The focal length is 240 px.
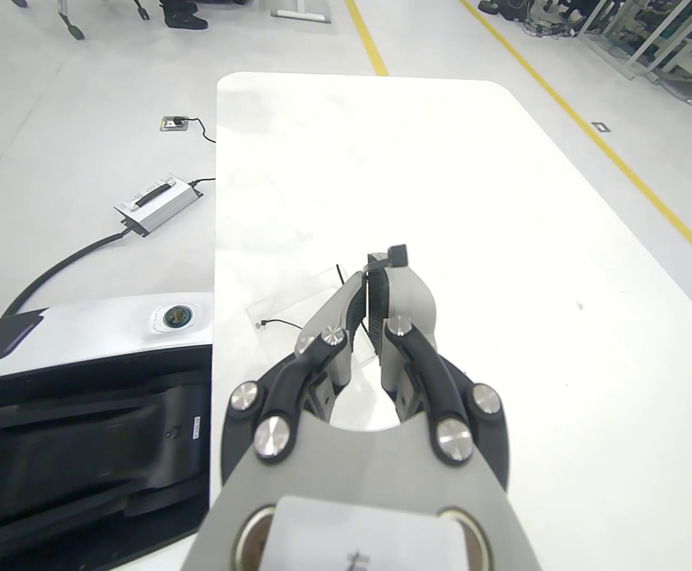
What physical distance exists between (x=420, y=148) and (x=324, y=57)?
2068 mm

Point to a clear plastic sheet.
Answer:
(293, 308)

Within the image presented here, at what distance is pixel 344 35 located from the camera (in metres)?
2.055

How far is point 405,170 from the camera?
37.2cm

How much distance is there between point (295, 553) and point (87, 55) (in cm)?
261.9

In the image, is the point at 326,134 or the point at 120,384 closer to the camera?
the point at 326,134

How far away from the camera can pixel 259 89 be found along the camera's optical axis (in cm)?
40.9

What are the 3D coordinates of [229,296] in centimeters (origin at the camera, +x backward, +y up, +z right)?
(-24.2, -3.0, -13.9)

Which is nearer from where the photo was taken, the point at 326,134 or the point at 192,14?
the point at 326,134

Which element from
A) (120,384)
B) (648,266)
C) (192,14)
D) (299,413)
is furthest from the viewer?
(192,14)

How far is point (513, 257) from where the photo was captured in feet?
1.058

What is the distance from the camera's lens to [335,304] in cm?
10.0

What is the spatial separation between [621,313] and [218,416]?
460mm

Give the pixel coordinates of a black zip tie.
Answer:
(399, 253)

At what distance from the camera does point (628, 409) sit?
0.816 ft

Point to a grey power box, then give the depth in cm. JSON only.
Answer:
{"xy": [157, 201], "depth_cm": 96.6}

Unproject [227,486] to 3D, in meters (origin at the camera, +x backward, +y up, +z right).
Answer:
(-0.050, -0.046, -0.029)

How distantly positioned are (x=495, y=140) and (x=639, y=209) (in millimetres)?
1855

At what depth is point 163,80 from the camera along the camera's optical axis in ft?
4.774

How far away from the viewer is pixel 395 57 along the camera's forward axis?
1997mm
